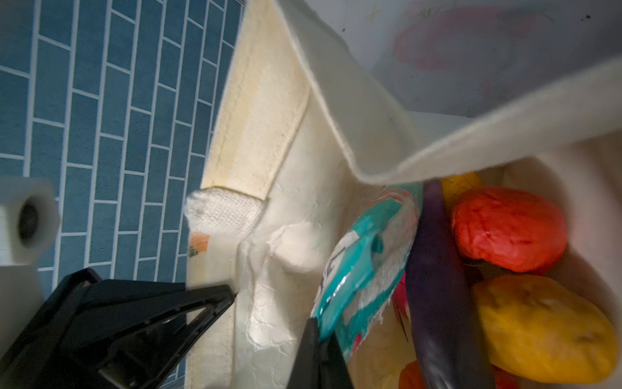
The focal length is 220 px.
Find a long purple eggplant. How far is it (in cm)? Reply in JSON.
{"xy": [448, 338], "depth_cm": 15.5}
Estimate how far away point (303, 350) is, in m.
0.073
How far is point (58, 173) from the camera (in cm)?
40.1
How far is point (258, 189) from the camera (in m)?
0.117
